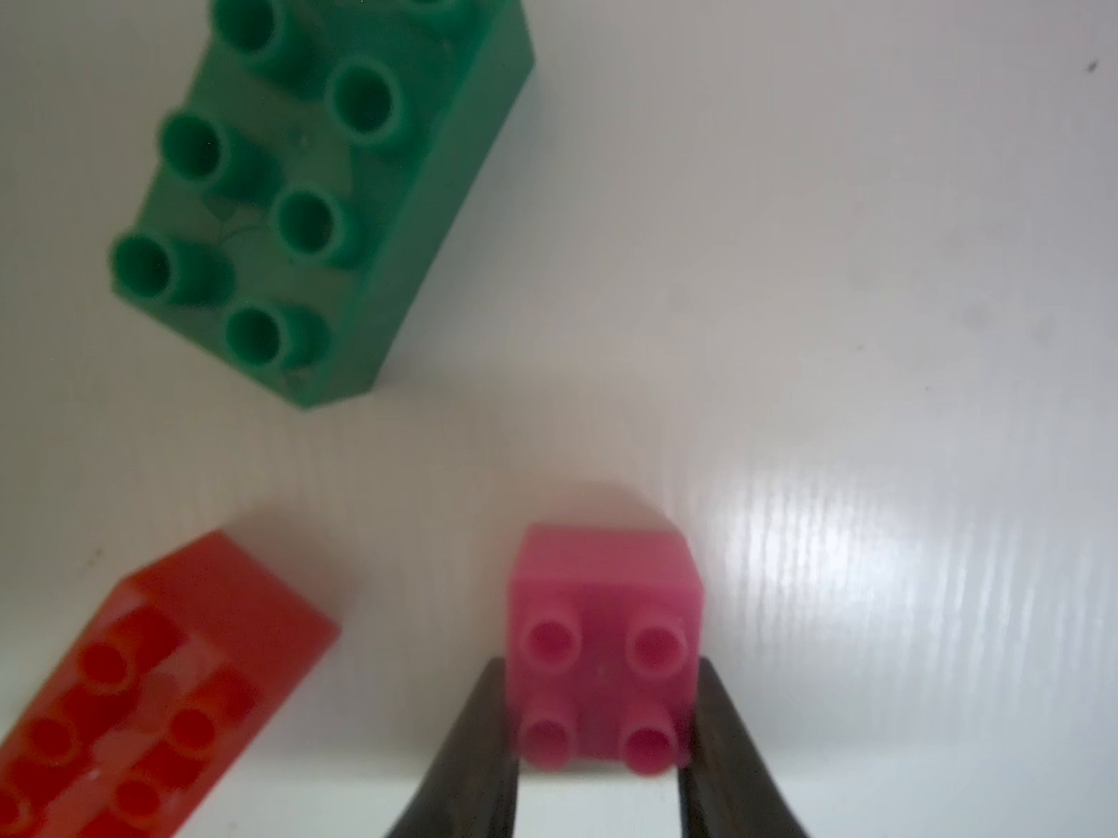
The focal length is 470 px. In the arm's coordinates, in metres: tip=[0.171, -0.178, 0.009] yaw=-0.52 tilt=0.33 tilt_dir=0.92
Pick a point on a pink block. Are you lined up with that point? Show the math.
Pink block: pixel (607, 589)
Where the gripper would land: (598, 680)
Offset right in the picture ≈ 0.000 m
Offset up in the picture ≈ 0.029 m
Picture right, in the arm's axes = (cos(yaw), sin(yaw)) = (cos(-0.52), sin(-0.52)) = (0.868, -0.497)
Picture up, in the arm's axes = (-sin(yaw), cos(yaw)) = (0.497, 0.868)
Move = offset right · picture right + offset up · picture up = 0.000 · (0.868, -0.497) + 0.029 · (0.497, 0.868) = (0.014, 0.025) m
New position = tip + move = (0.171, -0.178) + (0.014, 0.025) = (0.185, -0.153) m
Distance to move = √(0.014² + 0.025²) = 0.029 m
Lined up (within 0.02 m)? 0.029 ≥ 0.02, so no
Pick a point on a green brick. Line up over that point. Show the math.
Green brick: pixel (328, 137)
Where the gripper would land: (598, 680)
Offset right in the picture ≈ -0.038 m
Offset up in the picture ≈ 0.090 m
Picture right, in the arm's axes = (cos(yaw), sin(yaw)) = (cos(-0.52), sin(-0.52)) = (0.868, -0.497)
Picture up, in the arm's axes = (-sin(yaw), cos(yaw)) = (0.497, 0.868)
Move = offset right · picture right + offset up · picture up = -0.038 · (0.868, -0.497) + 0.090 · (0.497, 0.868) = (0.012, 0.097) m
New position = tip + move = (0.171, -0.178) + (0.012, 0.097) = (0.183, -0.081) m
Distance to move = √(0.012² + 0.097²) = 0.098 m
Lined up before moving (within 0.02 m)? 0.098 ≥ 0.02, so no
